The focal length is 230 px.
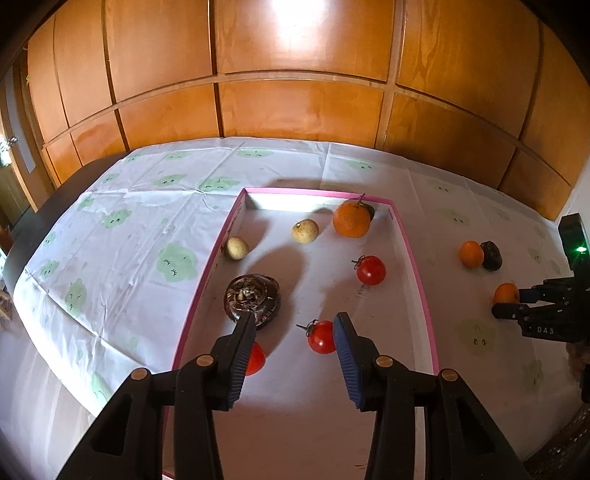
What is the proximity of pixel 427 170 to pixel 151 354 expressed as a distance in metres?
0.564

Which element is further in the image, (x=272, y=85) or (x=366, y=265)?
(x=272, y=85)

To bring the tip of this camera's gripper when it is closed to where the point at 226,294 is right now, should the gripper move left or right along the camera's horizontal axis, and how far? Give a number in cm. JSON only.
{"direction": "left", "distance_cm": 5.5}

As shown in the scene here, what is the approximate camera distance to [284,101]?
41.3 cm

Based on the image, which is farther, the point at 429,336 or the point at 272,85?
the point at 272,85

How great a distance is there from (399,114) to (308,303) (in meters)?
0.452

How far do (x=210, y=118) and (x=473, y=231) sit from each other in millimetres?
616

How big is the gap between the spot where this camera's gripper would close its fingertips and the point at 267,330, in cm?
6.0

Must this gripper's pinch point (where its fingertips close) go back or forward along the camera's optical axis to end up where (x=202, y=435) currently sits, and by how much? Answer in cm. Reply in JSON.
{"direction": "back", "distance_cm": 8.9}

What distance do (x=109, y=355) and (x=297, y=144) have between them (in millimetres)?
476

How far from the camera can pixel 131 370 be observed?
0.145 m

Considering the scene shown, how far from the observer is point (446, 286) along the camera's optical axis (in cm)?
21.7

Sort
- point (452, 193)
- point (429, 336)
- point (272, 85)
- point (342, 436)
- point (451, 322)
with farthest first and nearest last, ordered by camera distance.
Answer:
point (272, 85) > point (452, 193) > point (451, 322) > point (429, 336) > point (342, 436)

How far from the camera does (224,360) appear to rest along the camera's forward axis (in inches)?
2.99

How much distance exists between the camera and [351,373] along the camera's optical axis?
78mm

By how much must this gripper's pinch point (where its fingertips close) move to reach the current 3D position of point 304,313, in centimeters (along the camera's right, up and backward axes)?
(1.0, -1.3, -6.2)

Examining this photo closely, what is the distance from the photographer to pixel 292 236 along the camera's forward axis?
25.2 cm

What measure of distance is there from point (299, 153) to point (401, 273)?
30.0cm

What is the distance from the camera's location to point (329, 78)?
1.171ft

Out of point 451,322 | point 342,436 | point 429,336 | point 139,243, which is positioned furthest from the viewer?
point 139,243

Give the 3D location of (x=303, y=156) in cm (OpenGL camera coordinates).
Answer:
(1.8, 19.1, -39.7)

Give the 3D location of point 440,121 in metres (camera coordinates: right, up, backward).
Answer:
(0.329, 0.304, -0.358)

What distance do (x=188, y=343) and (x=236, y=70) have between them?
52.5cm

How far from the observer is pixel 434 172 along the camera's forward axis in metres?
0.408

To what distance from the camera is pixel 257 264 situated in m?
0.226

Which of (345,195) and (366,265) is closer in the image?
(366,265)

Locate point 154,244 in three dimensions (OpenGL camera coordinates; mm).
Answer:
(-176, 16, -248)
